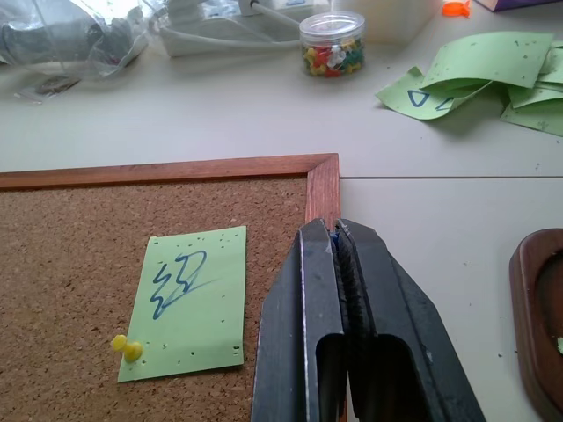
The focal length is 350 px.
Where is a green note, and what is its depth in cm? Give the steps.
Pixel: (185, 303)
Endpoints: (134, 304), (244, 304)
Apparent size = 244 - 134 = 110 px
Real size ≈ 5.2 cm
Distance = focal length * real size / apparent size = 350 * 5.2 / 110 = 16.5 cm
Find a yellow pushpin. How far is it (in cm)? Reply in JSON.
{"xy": [123, 346], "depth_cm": 13.3}
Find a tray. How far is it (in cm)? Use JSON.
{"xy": [528, 291], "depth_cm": 13.5}
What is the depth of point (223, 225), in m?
0.188
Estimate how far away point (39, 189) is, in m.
0.234
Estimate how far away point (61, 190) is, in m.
0.230
